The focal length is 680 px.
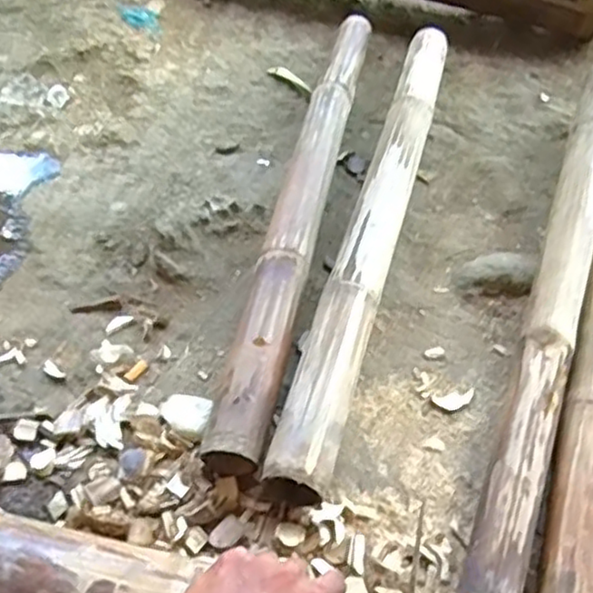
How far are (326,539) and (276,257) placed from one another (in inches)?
10.45

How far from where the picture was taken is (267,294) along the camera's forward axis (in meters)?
0.637

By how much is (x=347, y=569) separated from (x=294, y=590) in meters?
0.110

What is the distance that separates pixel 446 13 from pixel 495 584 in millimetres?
819

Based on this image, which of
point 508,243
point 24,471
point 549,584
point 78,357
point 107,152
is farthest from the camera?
point 107,152

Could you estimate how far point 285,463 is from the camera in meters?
0.532

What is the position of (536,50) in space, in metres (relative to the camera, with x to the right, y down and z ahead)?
(0.330, -0.338, 0.949)

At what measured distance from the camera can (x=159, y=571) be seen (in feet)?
1.549

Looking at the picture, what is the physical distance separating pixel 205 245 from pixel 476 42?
52.1 cm

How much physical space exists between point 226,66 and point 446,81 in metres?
0.300

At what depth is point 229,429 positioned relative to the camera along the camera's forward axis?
55.6cm

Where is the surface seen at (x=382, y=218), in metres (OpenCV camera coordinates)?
(0.088, -0.081, 0.706)

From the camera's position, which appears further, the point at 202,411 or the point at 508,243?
the point at 508,243

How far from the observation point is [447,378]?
25.74 inches

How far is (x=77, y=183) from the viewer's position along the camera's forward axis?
31.89 inches

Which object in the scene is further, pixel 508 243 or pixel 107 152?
pixel 107 152

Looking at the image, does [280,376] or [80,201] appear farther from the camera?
[80,201]

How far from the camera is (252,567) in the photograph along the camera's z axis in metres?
0.446

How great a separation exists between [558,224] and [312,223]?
0.247 meters

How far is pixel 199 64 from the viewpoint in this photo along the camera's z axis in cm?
95.1

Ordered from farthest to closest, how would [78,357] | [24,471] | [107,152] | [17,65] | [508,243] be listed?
[17,65], [107,152], [508,243], [78,357], [24,471]

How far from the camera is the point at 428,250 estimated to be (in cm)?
74.9

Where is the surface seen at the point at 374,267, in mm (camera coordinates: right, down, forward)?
(76, -28, 664)
